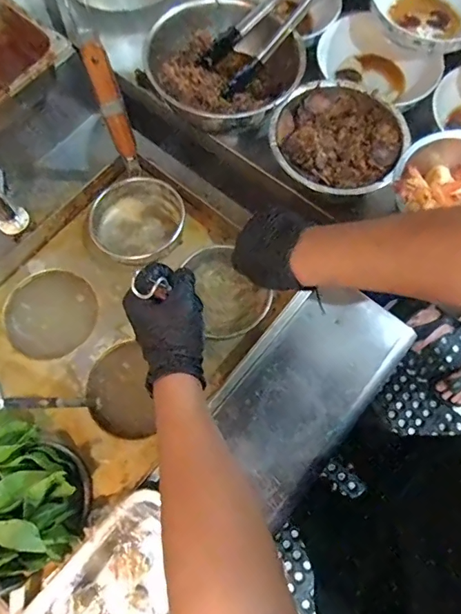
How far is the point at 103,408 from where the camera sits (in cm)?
58.5

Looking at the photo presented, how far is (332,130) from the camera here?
59.5 cm

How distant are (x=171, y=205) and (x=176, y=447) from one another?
415 mm

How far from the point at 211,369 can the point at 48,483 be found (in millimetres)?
227

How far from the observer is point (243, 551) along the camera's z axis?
0.323 metres

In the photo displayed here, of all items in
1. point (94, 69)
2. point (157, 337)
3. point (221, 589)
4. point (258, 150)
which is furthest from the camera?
point (258, 150)

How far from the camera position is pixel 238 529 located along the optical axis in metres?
0.333

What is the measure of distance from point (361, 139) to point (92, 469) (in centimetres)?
54.0

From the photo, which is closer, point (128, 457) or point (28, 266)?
point (128, 457)

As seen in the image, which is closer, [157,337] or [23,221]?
[157,337]

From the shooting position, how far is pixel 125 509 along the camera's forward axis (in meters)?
0.492

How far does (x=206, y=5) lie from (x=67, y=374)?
53.4 cm

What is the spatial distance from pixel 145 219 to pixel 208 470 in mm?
427

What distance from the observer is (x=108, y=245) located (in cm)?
64.9

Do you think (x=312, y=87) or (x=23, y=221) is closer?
(x=312, y=87)

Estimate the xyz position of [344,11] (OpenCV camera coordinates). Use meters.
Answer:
(0.165, -0.428, 0.651)

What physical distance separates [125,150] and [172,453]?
0.450m

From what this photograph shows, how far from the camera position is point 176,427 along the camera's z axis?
37.8 centimetres

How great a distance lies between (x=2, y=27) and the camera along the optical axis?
60.3 centimetres

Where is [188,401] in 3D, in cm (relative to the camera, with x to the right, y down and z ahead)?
(-3.7, 8.3, 39.1)

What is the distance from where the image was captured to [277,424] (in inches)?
22.84

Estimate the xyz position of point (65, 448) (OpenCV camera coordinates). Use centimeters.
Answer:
(-20.2, 17.3, 55.1)

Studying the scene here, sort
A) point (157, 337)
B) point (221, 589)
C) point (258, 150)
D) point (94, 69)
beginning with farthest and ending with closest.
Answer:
point (258, 150), point (94, 69), point (157, 337), point (221, 589)
